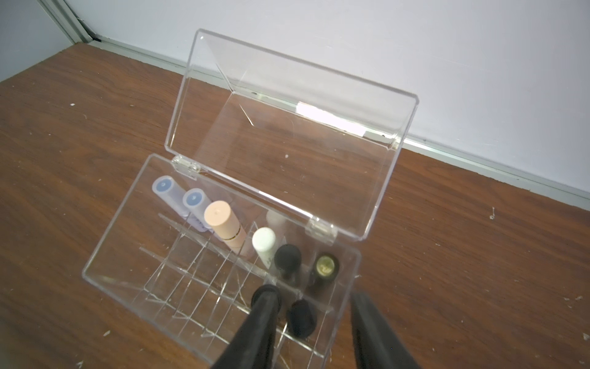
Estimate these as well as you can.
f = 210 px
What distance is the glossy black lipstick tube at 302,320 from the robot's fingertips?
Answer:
About 2.3 inches straight-line.
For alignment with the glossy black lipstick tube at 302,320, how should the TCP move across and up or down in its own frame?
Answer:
Move 0.1 inches left and 2.0 inches down.
